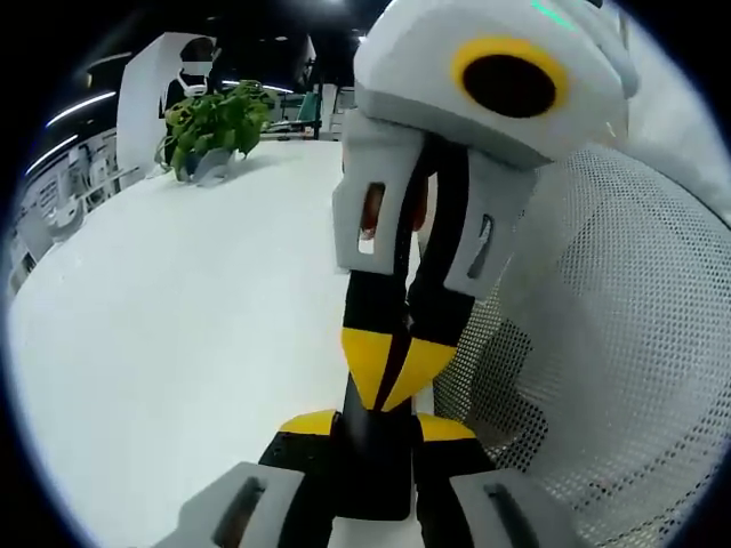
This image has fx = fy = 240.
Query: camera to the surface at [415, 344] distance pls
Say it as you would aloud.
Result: Ten centimetres.
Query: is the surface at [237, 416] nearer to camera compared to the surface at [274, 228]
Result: Yep.
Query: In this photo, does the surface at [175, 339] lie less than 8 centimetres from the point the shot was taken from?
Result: Nope.
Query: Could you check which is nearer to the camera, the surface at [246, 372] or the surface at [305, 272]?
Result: The surface at [246, 372].
